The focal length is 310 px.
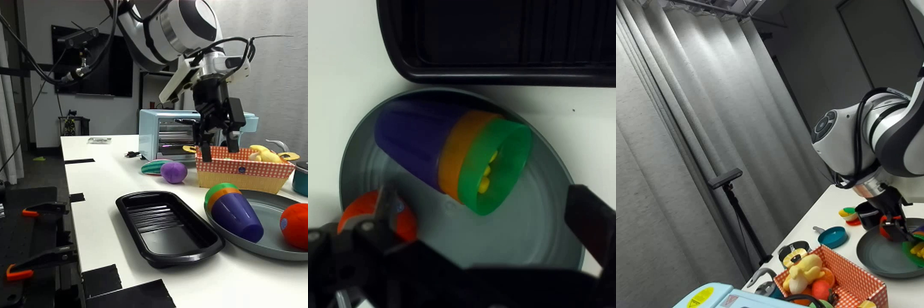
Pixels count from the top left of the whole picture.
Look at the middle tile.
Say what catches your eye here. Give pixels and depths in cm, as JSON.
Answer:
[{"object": "orange cup", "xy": [458, 160], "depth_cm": 23.2}, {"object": "green cup", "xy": [475, 179], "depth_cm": 22.8}, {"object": "purple cup", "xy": [418, 136], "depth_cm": 25.2}]

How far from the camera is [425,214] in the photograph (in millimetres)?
340

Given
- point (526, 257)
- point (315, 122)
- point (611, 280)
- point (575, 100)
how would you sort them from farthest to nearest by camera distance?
point (315, 122)
point (526, 257)
point (575, 100)
point (611, 280)

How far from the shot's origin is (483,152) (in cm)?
22.6

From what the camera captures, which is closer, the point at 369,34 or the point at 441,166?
the point at 441,166

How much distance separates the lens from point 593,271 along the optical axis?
29.2cm

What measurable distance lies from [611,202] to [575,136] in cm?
6.1

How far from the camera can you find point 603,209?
0.138 meters

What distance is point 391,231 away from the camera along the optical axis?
0.112 meters

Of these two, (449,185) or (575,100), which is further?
(575,100)

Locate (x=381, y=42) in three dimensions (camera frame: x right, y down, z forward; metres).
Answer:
(-0.084, -0.117, 0.321)

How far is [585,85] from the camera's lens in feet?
0.781

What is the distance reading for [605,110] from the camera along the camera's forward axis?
260 millimetres

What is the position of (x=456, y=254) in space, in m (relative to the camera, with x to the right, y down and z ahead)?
(-0.007, 0.108, 0.338)

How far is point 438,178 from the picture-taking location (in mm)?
247

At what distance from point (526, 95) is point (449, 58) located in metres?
0.079

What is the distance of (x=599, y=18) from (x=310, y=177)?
0.379 m

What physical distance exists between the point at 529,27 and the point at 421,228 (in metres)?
0.225
